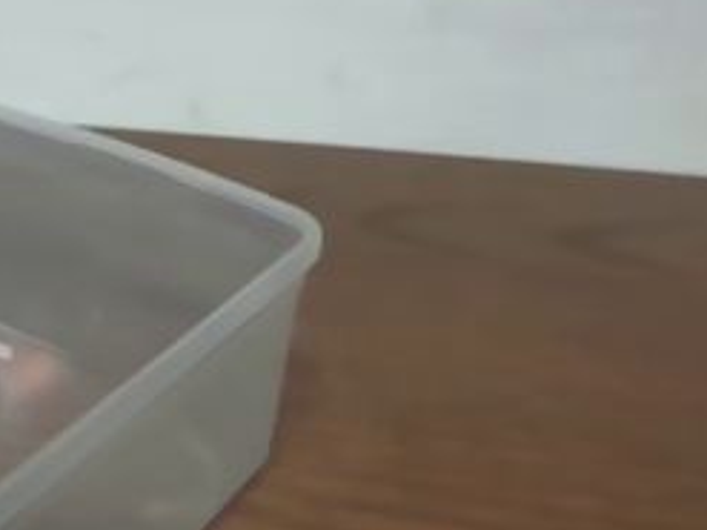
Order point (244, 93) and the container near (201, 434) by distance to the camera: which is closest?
the container near (201, 434)
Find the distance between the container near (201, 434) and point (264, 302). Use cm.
4.5cm
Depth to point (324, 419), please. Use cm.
37.1cm
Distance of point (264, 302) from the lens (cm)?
26.7cm
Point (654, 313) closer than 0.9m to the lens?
yes
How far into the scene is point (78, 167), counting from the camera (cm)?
33.4cm
